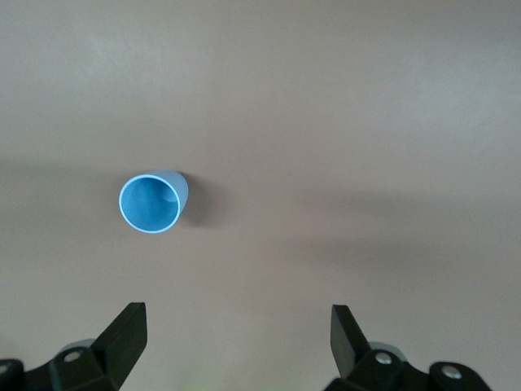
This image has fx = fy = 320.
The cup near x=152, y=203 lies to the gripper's left.
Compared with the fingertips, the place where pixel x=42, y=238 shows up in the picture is higher.
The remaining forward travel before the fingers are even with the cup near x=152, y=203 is 13.1 inches.
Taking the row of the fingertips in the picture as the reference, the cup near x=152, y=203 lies above it.
